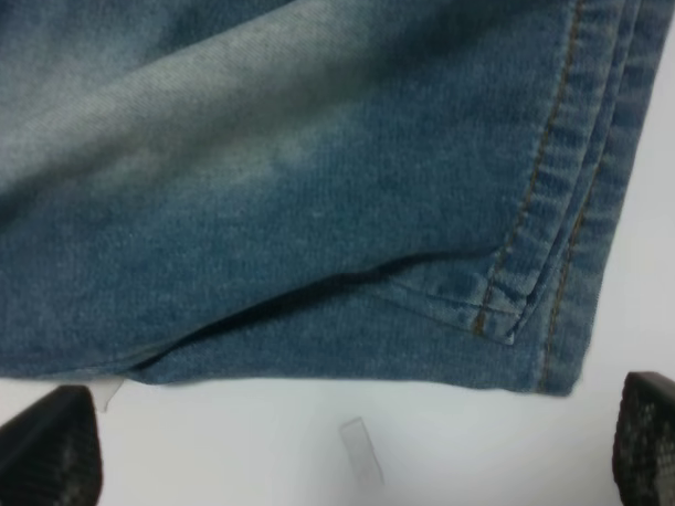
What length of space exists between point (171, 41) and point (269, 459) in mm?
161

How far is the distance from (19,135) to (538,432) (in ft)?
0.740

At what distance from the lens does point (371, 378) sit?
26.6 cm

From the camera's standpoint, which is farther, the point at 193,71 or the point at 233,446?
the point at 233,446

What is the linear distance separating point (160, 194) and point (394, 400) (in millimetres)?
123

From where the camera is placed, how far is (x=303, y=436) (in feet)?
0.885

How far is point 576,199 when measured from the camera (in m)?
0.262

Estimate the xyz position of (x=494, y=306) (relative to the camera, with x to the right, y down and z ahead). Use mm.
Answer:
(60, 21, 259)

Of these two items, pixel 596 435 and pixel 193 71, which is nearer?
pixel 193 71

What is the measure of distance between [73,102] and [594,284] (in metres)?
0.201

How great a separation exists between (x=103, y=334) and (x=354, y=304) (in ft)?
0.295

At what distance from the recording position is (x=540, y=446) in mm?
282

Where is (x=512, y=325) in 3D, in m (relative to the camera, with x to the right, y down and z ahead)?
(0.068, 0.028, 0.261)

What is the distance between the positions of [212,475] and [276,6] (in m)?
0.178

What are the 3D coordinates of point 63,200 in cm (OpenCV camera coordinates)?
(-9.0, -1.7, 22.3)

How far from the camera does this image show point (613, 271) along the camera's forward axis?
278 millimetres

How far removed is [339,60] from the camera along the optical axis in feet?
0.730

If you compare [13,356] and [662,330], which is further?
[662,330]

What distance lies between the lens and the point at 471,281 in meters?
0.258

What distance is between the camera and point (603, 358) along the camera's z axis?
0.281m

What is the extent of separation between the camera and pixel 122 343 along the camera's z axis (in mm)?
228
